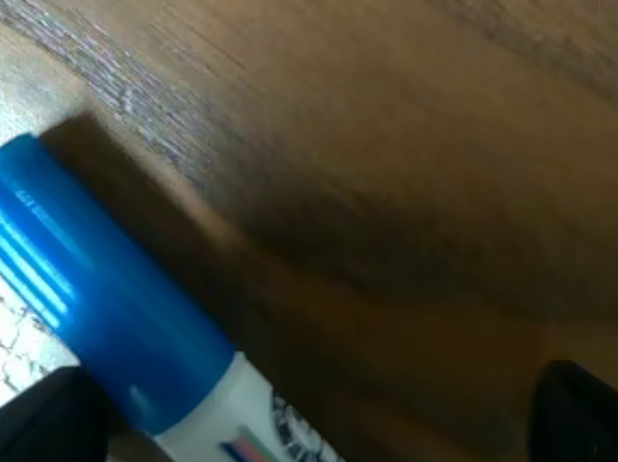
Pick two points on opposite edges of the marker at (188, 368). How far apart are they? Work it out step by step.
Actual size: about 1.5 cm
Endpoints: (133, 421), (223, 336)
Size in the image = sqrt((223 - 133)^2 + (421 - 336)^2) = 124 px
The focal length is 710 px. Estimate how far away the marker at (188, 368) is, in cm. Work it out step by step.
Distance = focal length * actual size / size in the image = 710 * 1.5 / 124 = 8.6 cm
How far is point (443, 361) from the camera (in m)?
0.10
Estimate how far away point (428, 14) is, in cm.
9.0
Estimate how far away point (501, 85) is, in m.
0.09
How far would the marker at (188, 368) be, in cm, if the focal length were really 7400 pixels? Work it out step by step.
Distance = focal length * actual size / size in the image = 7400 * 1.5 / 124 = 89.5 cm
